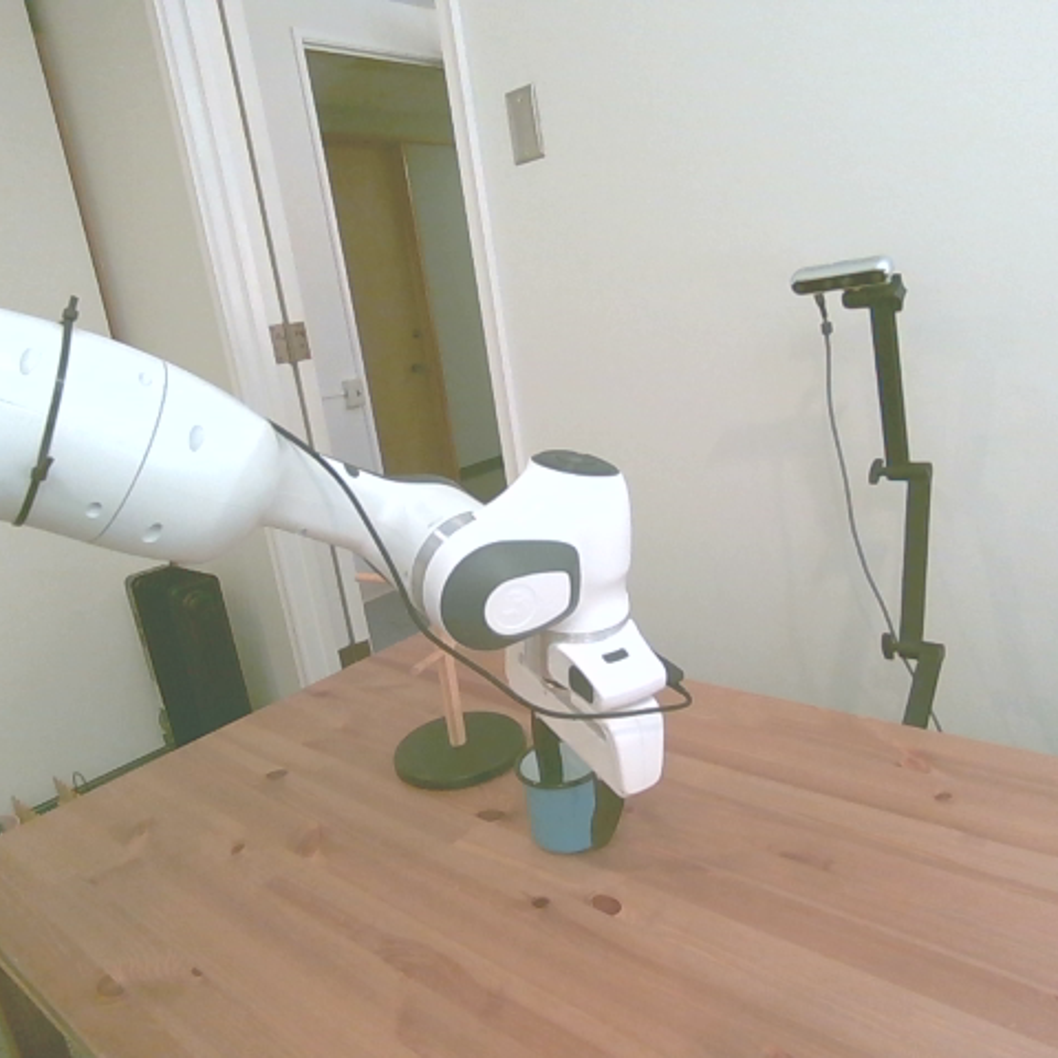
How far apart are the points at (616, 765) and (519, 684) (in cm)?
15.6
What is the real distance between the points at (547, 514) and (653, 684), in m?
0.157
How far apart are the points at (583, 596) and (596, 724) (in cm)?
11.2
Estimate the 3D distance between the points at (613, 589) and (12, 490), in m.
0.402
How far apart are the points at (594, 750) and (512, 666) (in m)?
0.137
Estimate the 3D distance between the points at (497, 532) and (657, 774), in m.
0.236
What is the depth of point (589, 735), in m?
0.706
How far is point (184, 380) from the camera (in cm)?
46.7
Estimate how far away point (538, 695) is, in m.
0.773
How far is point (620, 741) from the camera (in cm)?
65.7
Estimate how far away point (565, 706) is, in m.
0.733
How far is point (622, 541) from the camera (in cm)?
66.3
